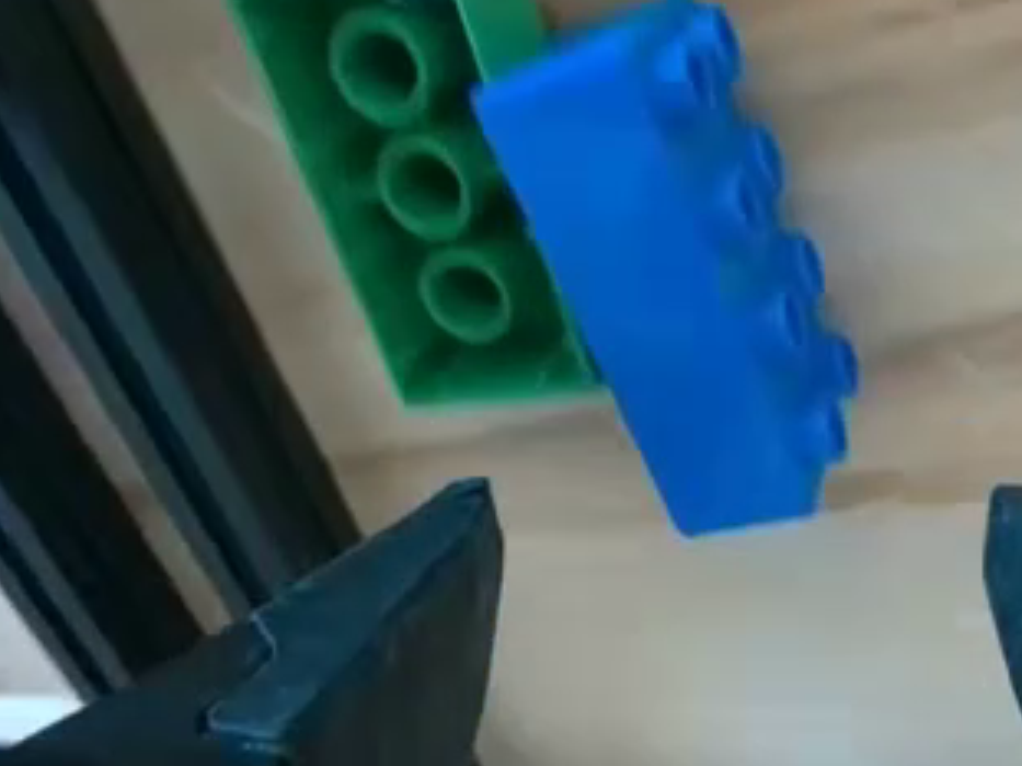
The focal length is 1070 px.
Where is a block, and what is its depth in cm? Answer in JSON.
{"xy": [645, 172], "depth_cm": 11.8}
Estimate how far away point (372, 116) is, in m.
0.134
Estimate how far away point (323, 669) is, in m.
0.067
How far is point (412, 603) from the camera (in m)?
0.078
